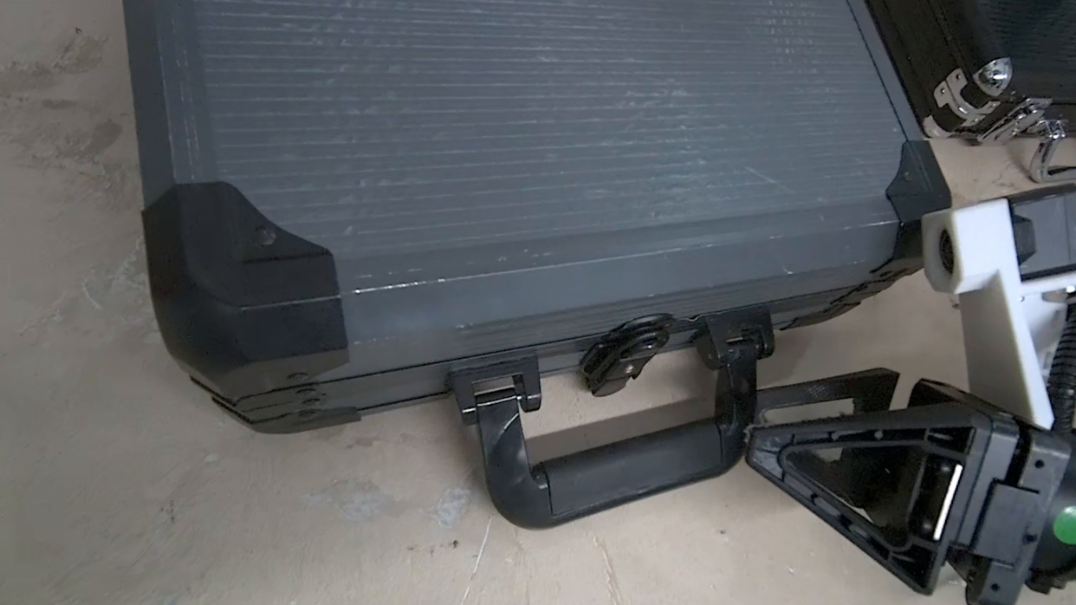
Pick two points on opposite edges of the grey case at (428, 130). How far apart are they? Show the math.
Actual span ~ 29.9 cm
Endpoints: (142, 157), (899, 88)
Span in pixels = sqrt((899 - 142)**2 + (157 - 88)**2) = 760 px
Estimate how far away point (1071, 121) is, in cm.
43.8
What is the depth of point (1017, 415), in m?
0.222
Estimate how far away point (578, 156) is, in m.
0.204
